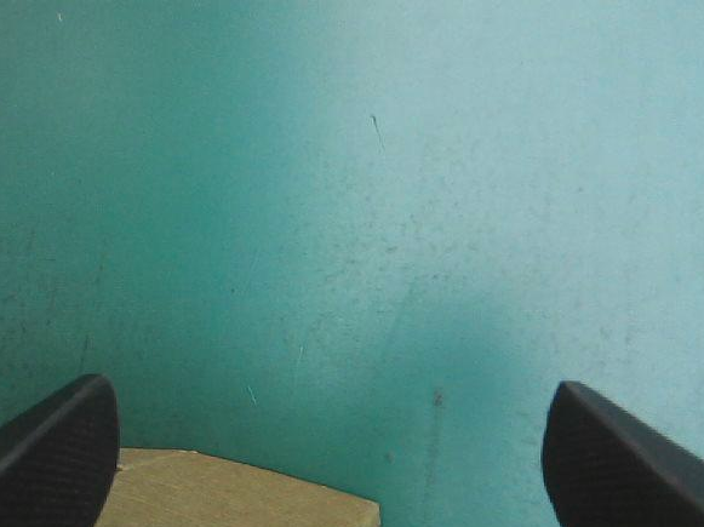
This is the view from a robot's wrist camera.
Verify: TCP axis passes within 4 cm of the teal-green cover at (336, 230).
Yes.
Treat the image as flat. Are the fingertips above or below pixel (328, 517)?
Above.
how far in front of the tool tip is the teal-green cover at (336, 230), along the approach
7.6 in.
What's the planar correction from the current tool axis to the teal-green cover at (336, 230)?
Right: 0.2 in and down: 0.8 in.
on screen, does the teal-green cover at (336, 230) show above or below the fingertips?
Above.
